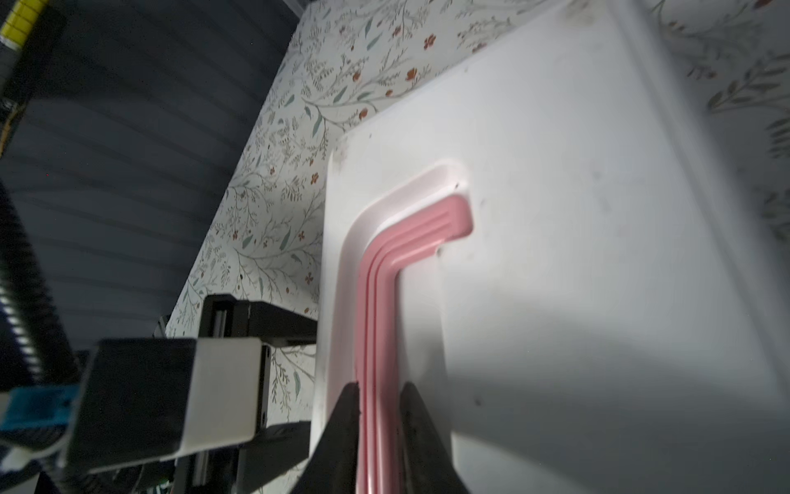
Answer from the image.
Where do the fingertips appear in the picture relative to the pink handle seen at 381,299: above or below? In the picture, the fingertips are below the pink handle seen at 381,299.
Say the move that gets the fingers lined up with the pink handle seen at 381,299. 0.1cm right and 1.7cm up, roughly.
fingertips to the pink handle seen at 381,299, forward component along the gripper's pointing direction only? That'd be 3.0cm.
